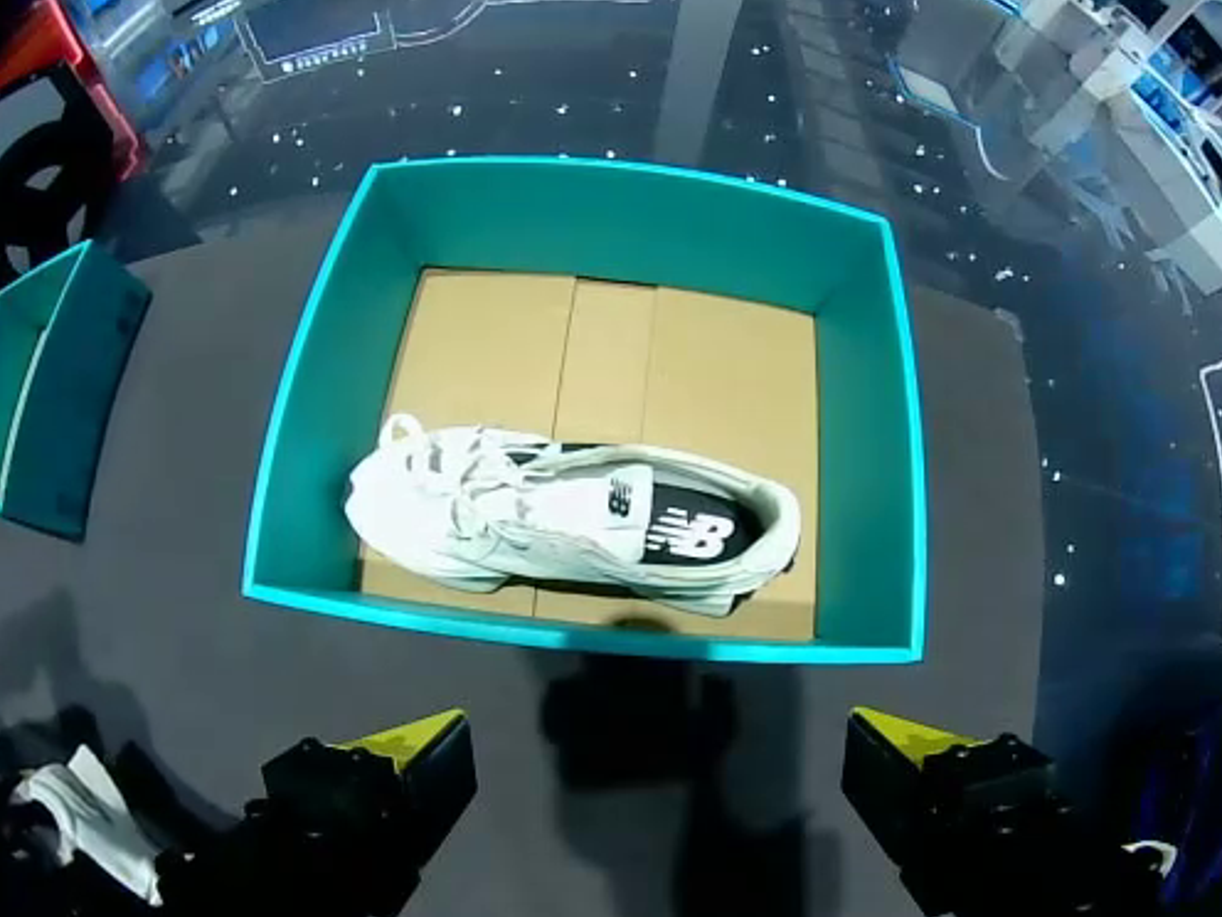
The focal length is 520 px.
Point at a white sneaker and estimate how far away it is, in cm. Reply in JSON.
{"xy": [469, 506], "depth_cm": 27.8}
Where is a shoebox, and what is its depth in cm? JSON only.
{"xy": [575, 299], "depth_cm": 40.1}
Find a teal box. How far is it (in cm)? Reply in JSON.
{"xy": [617, 223], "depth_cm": 33.2}
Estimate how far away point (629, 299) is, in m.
0.406
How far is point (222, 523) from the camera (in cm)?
34.2
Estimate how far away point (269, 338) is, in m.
0.369
